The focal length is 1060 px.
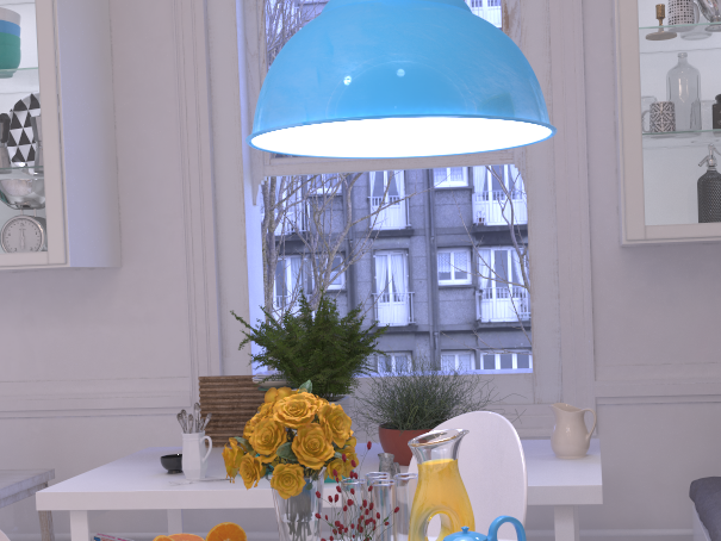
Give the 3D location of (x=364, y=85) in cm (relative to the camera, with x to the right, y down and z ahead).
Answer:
(1, -30, 170)

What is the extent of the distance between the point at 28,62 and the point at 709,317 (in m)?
2.42

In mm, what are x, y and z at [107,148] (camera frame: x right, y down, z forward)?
(-896, -434, 3895)

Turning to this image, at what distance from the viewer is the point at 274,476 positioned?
175 centimetres

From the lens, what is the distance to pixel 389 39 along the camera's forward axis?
1.73 meters

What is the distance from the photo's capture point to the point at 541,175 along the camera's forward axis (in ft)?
12.0

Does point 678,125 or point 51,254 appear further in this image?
point 51,254

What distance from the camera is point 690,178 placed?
3.14m

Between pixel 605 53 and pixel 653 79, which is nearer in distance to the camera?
pixel 653 79

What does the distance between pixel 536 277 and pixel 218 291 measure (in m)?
1.16

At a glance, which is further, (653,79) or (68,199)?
(68,199)

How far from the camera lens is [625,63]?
10.4ft

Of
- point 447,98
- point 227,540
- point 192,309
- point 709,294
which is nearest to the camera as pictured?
point 447,98

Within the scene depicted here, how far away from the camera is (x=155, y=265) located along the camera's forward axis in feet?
12.9

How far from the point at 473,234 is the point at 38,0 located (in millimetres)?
3925

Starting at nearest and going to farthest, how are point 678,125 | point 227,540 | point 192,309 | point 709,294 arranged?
point 227,540, point 678,125, point 709,294, point 192,309

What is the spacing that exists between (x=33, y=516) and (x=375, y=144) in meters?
2.49

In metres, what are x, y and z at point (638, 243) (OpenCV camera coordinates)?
(0.86, -0.08, 3.20)

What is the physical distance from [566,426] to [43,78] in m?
2.03

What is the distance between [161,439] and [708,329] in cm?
200

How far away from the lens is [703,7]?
3133 mm

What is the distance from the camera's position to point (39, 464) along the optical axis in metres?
4.03

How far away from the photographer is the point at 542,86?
144 inches
